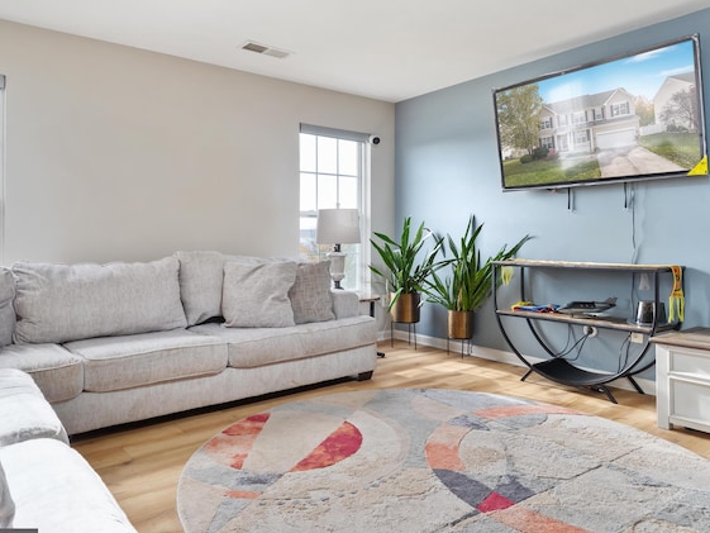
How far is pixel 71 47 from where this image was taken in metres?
3.60

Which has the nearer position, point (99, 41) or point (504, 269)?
point (99, 41)

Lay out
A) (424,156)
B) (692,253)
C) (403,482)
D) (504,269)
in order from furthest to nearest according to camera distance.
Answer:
(424,156)
(504,269)
(692,253)
(403,482)

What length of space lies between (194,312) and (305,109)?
220 centimetres

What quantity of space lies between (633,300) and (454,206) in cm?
176

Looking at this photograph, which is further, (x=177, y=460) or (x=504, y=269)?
(x=504, y=269)

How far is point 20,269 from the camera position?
308 cm

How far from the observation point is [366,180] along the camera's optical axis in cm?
538

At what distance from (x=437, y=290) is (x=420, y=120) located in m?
1.69

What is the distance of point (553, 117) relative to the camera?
13.1 ft

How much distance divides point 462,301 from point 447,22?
2238 mm

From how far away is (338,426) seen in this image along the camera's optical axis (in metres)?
2.95

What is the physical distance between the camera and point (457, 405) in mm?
3334

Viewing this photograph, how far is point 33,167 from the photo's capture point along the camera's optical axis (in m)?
3.48

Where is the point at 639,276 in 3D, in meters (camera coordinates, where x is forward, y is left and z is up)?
(3.70, -1.94, -0.07)

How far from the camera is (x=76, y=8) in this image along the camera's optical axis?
3.20 metres

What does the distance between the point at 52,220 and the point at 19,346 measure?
1030 mm

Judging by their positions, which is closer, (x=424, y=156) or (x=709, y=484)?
(x=709, y=484)

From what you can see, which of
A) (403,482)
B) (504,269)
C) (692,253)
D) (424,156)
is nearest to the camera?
(403,482)

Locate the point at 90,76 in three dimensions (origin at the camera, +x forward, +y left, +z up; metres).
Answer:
(3.68, 1.84, 1.32)

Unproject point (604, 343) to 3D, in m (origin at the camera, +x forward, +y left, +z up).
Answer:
(3.96, -1.81, -0.56)

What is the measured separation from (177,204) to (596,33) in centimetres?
326

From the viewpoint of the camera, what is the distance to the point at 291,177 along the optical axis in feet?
15.5
